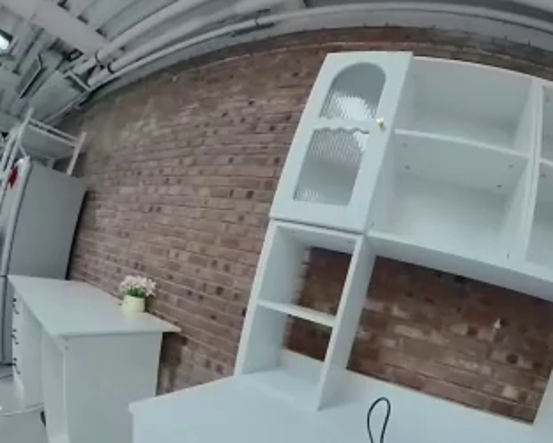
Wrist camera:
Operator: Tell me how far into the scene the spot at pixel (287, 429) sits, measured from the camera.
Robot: 0.471 metres
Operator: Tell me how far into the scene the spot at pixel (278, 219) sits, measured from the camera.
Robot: 0.817 metres
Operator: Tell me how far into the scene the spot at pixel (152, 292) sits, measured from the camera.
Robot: 1.424 metres
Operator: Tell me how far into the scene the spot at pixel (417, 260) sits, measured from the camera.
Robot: 0.740 metres
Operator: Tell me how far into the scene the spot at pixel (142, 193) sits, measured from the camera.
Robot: 1.786 metres
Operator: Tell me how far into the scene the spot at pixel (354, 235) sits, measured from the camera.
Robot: 0.689 metres
